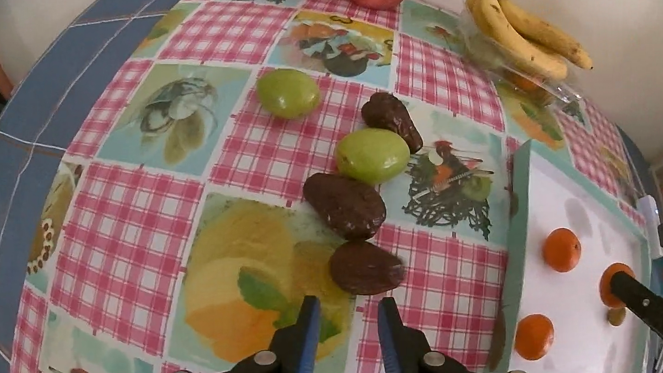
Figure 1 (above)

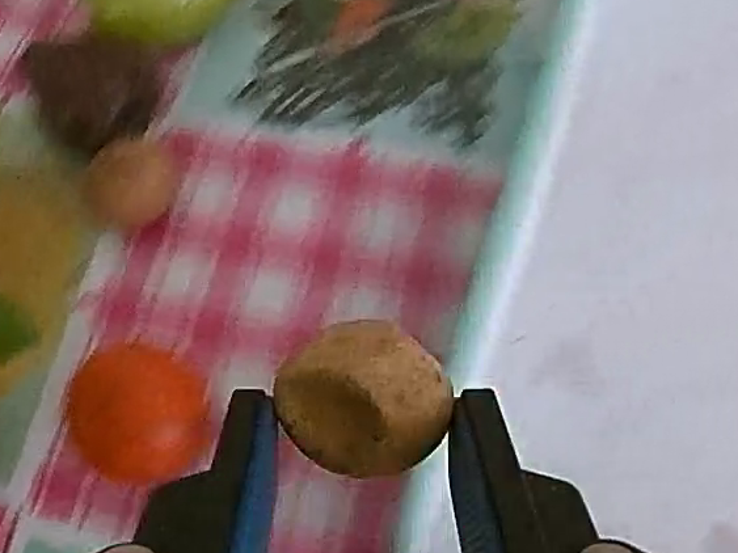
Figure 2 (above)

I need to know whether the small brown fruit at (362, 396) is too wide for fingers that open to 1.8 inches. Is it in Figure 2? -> No.
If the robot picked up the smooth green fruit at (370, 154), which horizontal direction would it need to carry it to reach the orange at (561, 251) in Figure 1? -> Right.
